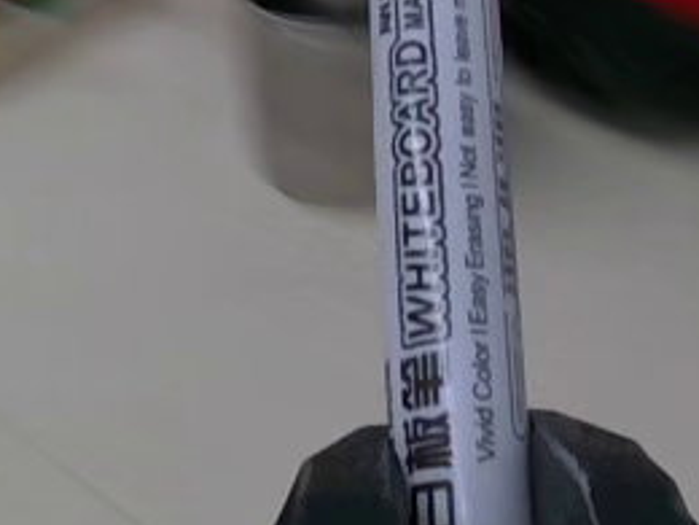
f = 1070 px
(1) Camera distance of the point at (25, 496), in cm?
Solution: 28.1 cm
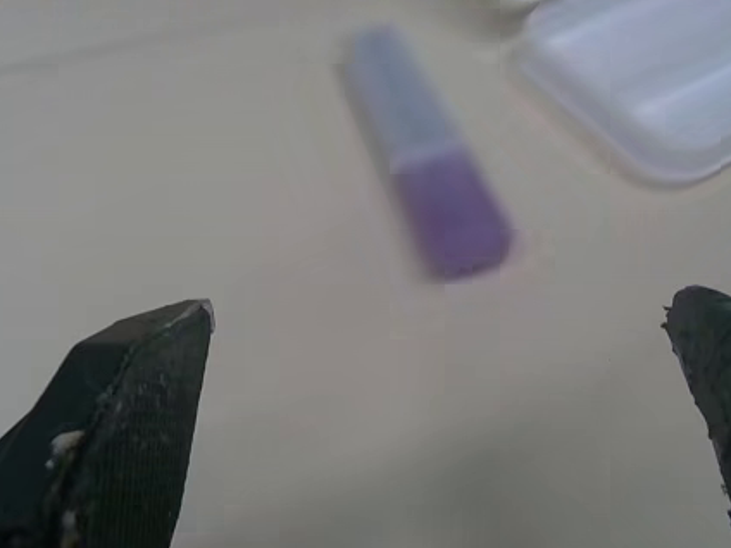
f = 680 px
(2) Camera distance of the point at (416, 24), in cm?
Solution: 28.2 cm
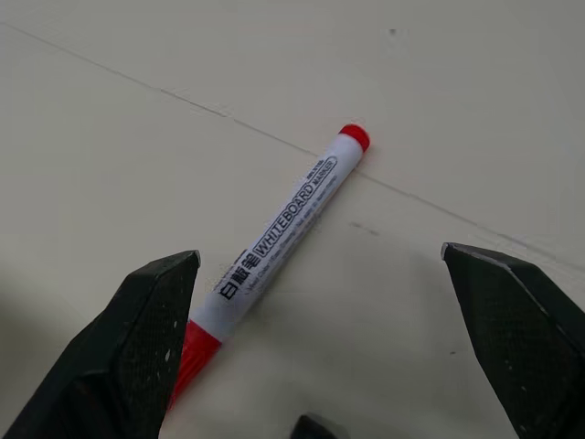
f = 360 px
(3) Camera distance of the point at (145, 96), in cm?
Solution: 17.7 cm
